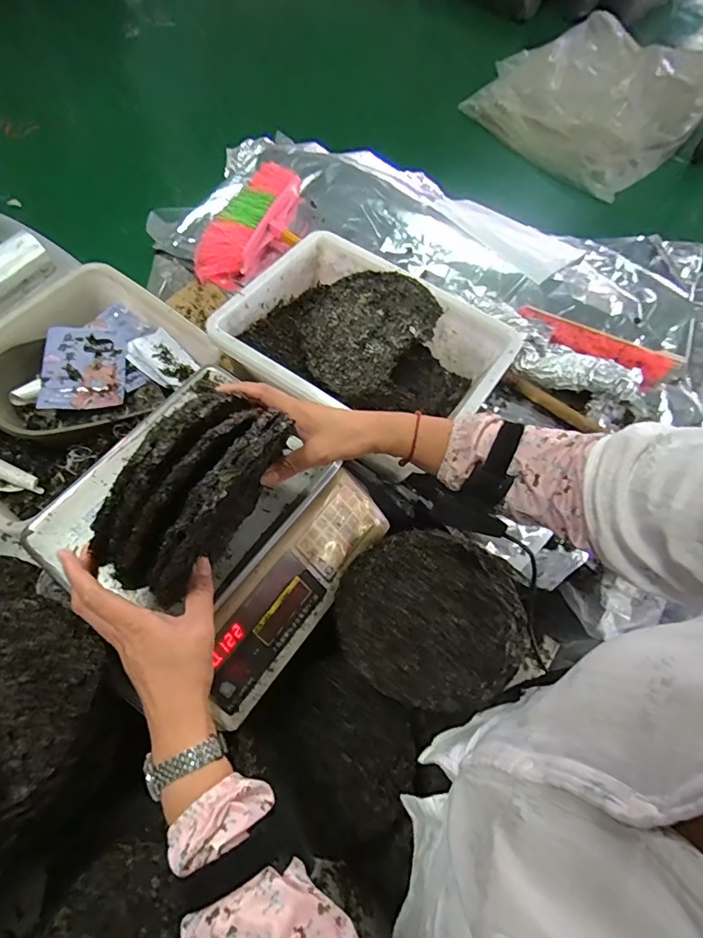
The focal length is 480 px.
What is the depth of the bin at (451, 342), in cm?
70.0
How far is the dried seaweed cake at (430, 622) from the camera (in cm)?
57.1
